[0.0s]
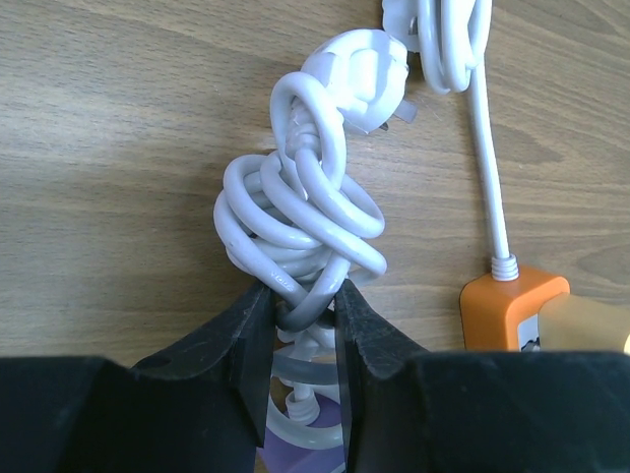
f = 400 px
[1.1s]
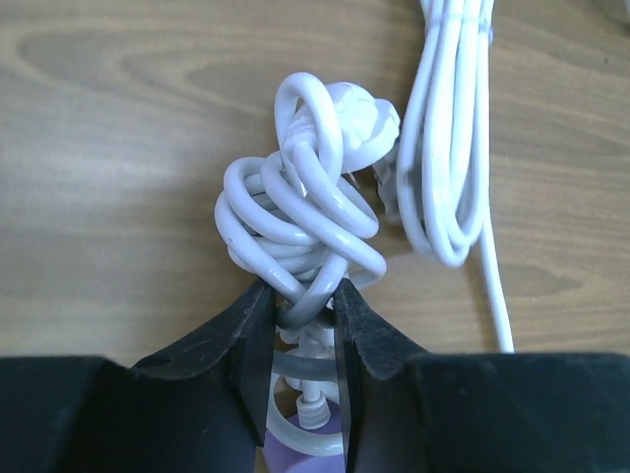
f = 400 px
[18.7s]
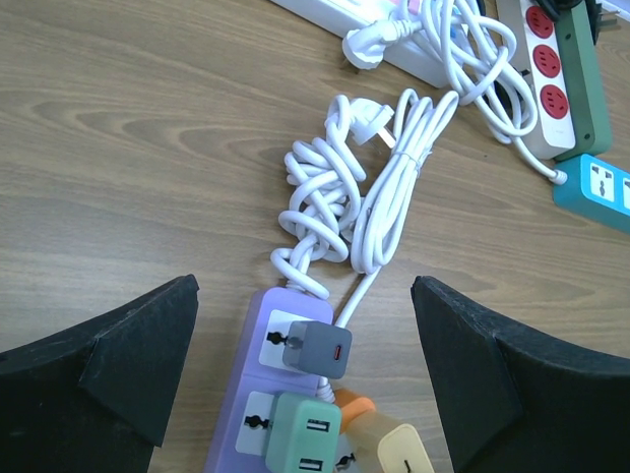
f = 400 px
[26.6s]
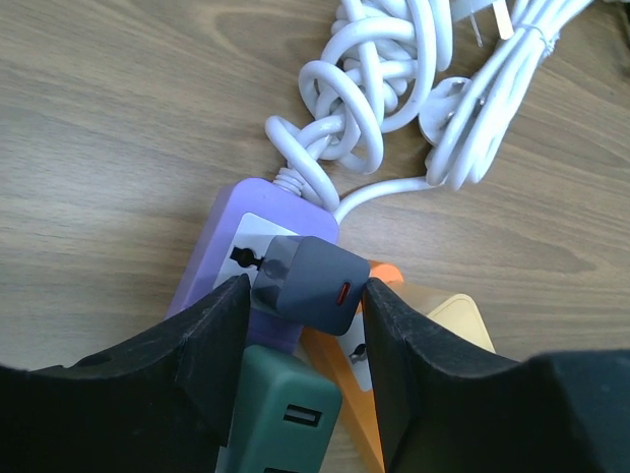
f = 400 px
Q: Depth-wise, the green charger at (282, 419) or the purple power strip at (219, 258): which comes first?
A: the green charger
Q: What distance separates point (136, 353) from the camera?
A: ~0.079 m
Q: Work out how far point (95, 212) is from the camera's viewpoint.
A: ~0.161 m
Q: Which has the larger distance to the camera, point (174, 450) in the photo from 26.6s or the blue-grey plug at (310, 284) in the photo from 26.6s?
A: the blue-grey plug at (310, 284) in the photo from 26.6s
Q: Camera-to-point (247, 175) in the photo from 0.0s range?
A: ~0.140 m
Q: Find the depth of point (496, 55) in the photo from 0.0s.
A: ~0.204 m
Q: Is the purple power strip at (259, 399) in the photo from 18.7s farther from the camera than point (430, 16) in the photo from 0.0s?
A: yep
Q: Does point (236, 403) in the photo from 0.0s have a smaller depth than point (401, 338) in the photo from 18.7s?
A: yep
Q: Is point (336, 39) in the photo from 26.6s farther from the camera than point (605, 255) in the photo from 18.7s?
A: nope
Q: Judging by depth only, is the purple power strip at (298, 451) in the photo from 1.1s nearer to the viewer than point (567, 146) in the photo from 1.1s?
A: yep
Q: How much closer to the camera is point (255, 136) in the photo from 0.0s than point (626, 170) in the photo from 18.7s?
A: 0.304 m
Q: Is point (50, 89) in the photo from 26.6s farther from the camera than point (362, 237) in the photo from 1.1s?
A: yep
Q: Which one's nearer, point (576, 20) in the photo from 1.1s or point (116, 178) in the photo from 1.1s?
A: point (116, 178) in the photo from 1.1s
